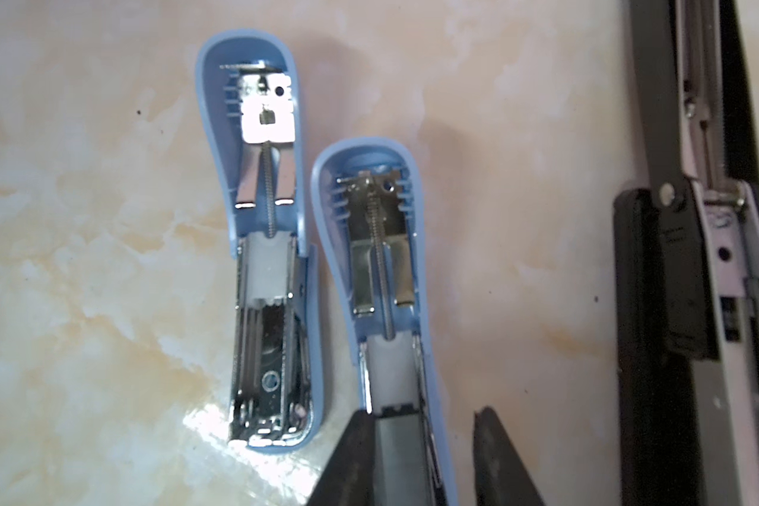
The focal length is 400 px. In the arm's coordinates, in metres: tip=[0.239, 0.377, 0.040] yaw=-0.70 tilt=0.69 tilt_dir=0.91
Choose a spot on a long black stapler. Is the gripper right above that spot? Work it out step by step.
Long black stapler: pixel (710, 249)
Spot straight below the gripper: (419, 411)
Error right in the image: about 0.076 m
Error up in the image: about 0.040 m
Image right, in the arm's axes = (cos(yaw), sin(yaw)) = (cos(-0.70), sin(-0.70)) = (0.765, -0.644)
Image up, in the arm's axes = (-sin(yaw), cos(yaw)) = (0.644, 0.765)
Move = error right * image right + error up * image up = 0.076 * (0.765, -0.644) + 0.040 * (0.644, 0.765) = (0.084, -0.018) m
Goal = tip + move = (0.239, 0.377) + (0.084, -0.018) = (0.323, 0.359) m
Length of the move = sqrt(0.084^2 + (-0.018)^2) = 0.086 m
Lined up (within 0.02 m)? 0.086 >= 0.02, so no
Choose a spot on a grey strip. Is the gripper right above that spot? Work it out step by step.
Grey strip: pixel (405, 468)
Spot straight below the gripper: (419, 411)
Error right in the image: about -0.004 m
Error up in the image: about -0.014 m
Image right, in the arm's axes = (cos(yaw), sin(yaw)) = (cos(-0.70), sin(-0.70)) = (0.765, -0.644)
Image up, in the arm's axes = (-sin(yaw), cos(yaw)) = (0.644, 0.765)
Move = error right * image right + error up * image up = -0.004 * (0.765, -0.644) + (-0.014) * (0.644, 0.765) = (-0.012, -0.008) m
Goal = tip + move = (0.239, 0.377) + (-0.012, -0.008) = (0.227, 0.369) m
Length of the move = sqrt((-0.012)^2 + (-0.008)^2) = 0.014 m
Lined up (within 0.02 m)? 0.014 < 0.02, so yes
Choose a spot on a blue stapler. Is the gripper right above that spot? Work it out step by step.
Blue stapler: pixel (384, 243)
Spot straight below the gripper: (419, 411)
Error right in the image: about -0.009 m
Error up in the image: about 0.043 m
Image right, in the arm's axes = (cos(yaw), sin(yaw)) = (cos(-0.70), sin(-0.70)) = (0.765, -0.644)
Image up, in the arm's axes = (-sin(yaw), cos(yaw)) = (0.644, 0.765)
Move = error right * image right + error up * image up = -0.009 * (0.765, -0.644) + 0.043 * (0.644, 0.765) = (0.021, 0.039) m
Goal = tip + move = (0.239, 0.377) + (0.021, 0.039) = (0.260, 0.416) m
Length of the move = sqrt(0.021^2 + 0.039^2) = 0.044 m
Lined up (within 0.02 m)? 0.044 >= 0.02, so no
